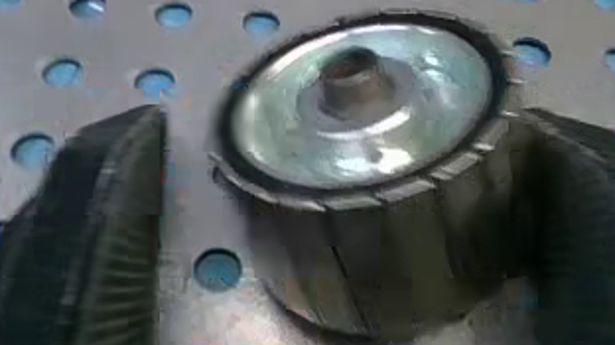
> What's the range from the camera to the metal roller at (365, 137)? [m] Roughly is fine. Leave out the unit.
0.09
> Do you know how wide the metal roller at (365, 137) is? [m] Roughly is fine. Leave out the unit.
0.03
